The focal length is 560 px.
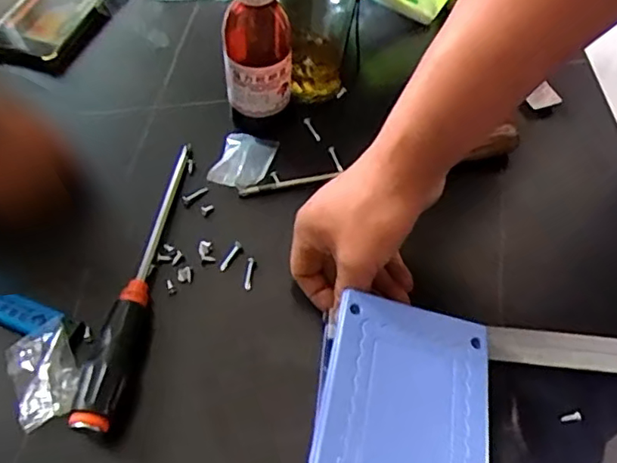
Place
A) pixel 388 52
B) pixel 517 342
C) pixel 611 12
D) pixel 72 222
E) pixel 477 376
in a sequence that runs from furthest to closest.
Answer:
pixel 388 52 > pixel 72 222 > pixel 517 342 > pixel 477 376 > pixel 611 12

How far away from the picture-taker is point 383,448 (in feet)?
1.023

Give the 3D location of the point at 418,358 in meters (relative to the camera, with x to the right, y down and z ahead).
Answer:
(0.069, 0.080, 0.354)

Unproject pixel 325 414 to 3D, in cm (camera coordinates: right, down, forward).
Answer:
(1.0, 10.4, 32.1)

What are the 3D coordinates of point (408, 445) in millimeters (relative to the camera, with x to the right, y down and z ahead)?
(56, 120, 317)

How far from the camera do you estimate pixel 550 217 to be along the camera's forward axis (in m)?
0.618

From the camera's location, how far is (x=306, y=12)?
0.499 meters

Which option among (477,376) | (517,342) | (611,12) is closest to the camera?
(611,12)

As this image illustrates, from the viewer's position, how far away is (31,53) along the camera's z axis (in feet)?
1.816

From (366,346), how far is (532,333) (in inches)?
5.15

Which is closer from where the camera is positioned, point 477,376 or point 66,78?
point 477,376

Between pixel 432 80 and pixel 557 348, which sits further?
pixel 557 348

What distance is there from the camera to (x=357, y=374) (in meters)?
0.339

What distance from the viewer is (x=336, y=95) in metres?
0.537

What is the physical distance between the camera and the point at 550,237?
62.3 cm

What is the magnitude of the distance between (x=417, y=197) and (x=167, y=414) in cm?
21.7

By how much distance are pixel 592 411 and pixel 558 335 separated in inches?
2.12

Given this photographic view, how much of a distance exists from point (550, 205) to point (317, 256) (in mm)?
337

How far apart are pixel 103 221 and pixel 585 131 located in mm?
489

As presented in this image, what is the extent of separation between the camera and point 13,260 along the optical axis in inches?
19.72

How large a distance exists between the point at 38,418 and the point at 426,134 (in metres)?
0.302

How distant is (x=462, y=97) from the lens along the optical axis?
322 mm

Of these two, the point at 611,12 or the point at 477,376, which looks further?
the point at 477,376
